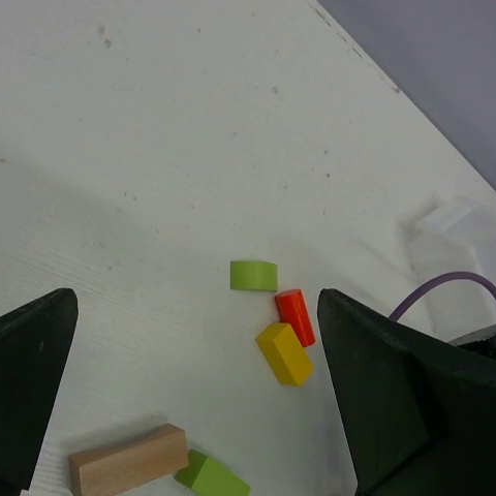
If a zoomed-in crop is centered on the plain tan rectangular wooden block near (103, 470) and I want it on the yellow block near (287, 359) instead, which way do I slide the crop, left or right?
Right.

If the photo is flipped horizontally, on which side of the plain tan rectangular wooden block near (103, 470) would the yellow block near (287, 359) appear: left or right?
Left.

